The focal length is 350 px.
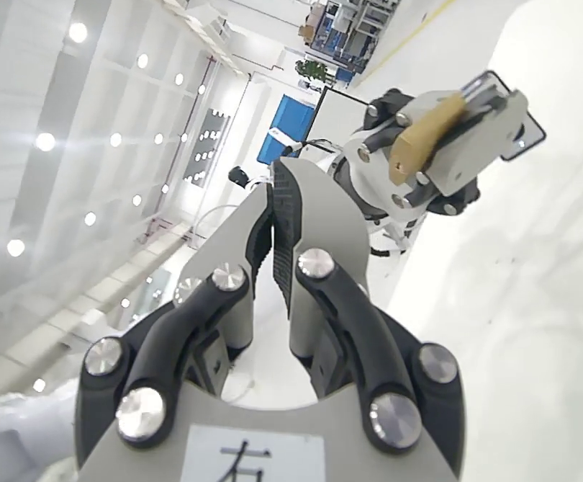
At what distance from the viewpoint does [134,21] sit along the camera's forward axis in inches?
169.95

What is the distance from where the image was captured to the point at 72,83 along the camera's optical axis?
381.3 cm

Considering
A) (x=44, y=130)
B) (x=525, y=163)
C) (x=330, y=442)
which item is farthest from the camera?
(x=44, y=130)

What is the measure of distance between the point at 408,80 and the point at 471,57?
4.369 ft

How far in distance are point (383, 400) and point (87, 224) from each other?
237.83 inches

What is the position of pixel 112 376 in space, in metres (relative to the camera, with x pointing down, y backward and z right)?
(0.028, -0.071, -0.036)

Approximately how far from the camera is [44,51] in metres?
3.200

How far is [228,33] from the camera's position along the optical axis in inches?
236.67

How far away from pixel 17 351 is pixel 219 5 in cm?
590.9

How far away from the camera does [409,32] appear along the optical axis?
4398mm

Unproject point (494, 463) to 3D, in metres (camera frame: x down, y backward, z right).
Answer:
(0.182, -0.317, 0.168)

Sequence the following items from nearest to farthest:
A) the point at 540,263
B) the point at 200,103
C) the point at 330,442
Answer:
the point at 330,442 < the point at 540,263 < the point at 200,103

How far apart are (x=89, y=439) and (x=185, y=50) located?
697.6 centimetres

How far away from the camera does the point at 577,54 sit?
1.114 feet

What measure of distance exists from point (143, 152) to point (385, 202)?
6.472 meters

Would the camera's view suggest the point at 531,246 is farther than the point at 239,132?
No

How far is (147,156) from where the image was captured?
6045 millimetres

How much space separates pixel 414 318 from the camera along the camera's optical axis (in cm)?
52.4

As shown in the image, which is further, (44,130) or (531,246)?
(44,130)

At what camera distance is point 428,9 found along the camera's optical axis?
394.3cm

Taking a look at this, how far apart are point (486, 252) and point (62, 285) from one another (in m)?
6.124

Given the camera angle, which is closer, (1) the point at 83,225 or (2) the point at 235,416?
(2) the point at 235,416

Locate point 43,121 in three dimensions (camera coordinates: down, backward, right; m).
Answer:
(-1.466, -3.794, -3.092)
